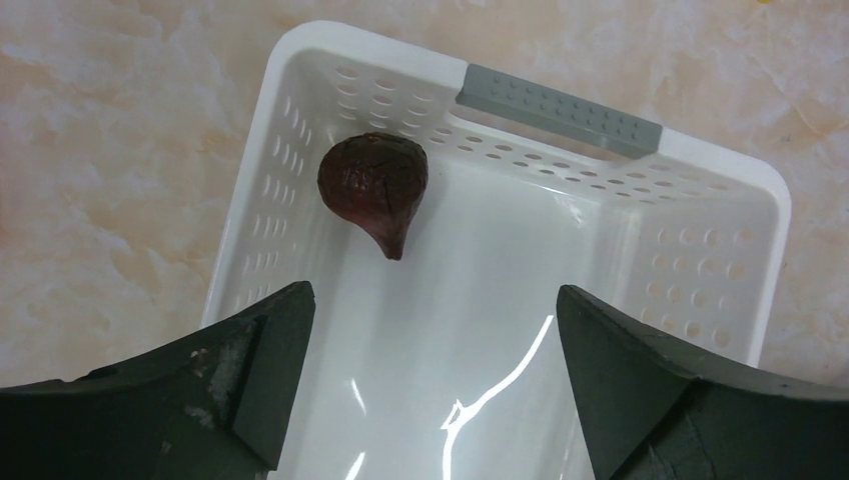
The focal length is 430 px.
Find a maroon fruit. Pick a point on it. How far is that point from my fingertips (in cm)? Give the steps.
Where the fingertips would meet: at (431, 296), depth ≈ 14.9 cm
Maroon fruit: at (372, 170), depth ≈ 18.2 cm
Forward = object depth - fingertip depth = 18.2 - 14.9 = 3.3 cm
Right of the fingertips ≈ -2.5 cm
Down from the fingertips ≈ -4.9 cm
Straight-line distance = sqrt(forward^2 + right^2 + down^2) = sqrt(3.3^2 + (-2.5)^2 + (-4.9)^2) = 6.4 cm
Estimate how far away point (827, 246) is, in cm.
27.9
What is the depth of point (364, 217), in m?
0.193
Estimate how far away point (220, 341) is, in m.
0.092
